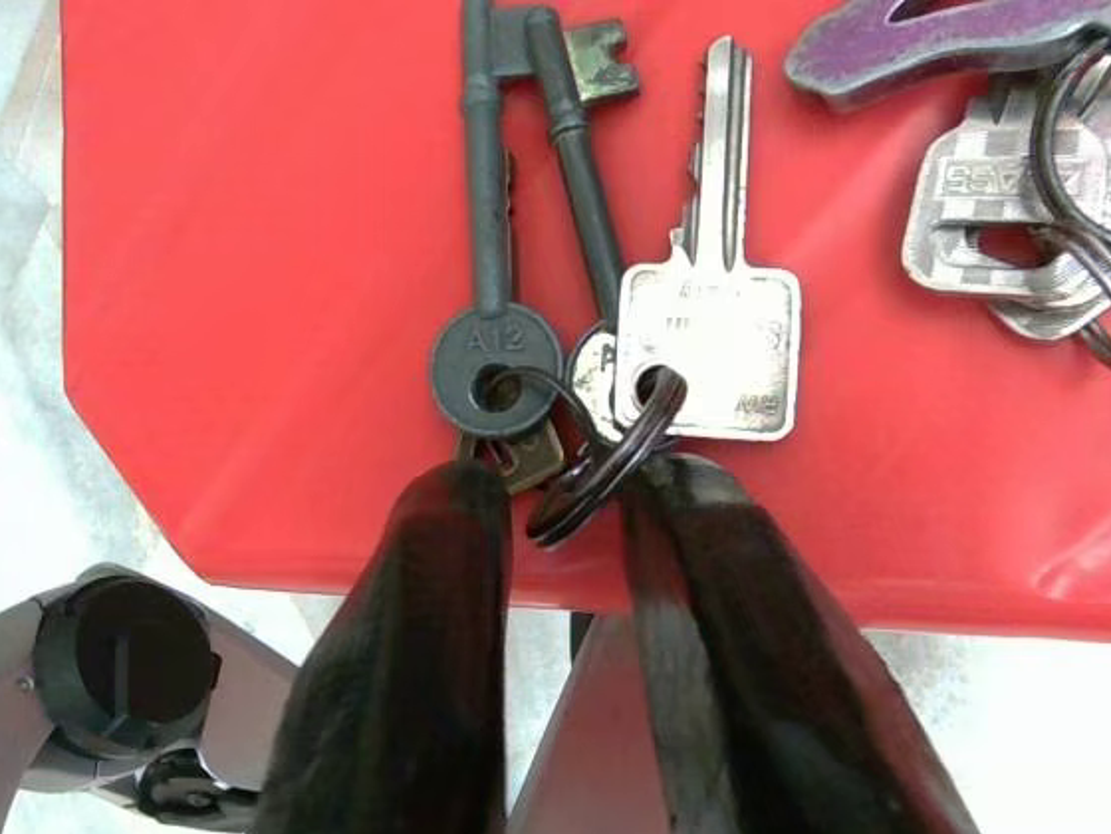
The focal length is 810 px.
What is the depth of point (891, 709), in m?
0.06
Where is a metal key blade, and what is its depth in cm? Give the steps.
Pixel: (717, 217)
Edges: (712, 265), (737, 44)
Size in the image = sqrt((737 - 712)^2 + (265 - 44)^2) = 222 px
Physical size: about 2.8 cm
Depth = focal length * physical size / size in the image = 810 * 2.8 / 222 = 10.2 cm
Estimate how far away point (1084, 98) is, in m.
0.09
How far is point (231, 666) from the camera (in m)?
0.41
